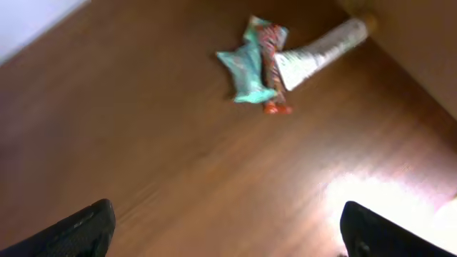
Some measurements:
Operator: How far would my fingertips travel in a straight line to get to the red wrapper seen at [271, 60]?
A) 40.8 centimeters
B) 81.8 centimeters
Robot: A)
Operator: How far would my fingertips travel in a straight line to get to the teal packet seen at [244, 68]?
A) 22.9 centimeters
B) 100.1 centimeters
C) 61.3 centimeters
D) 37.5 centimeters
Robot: D)
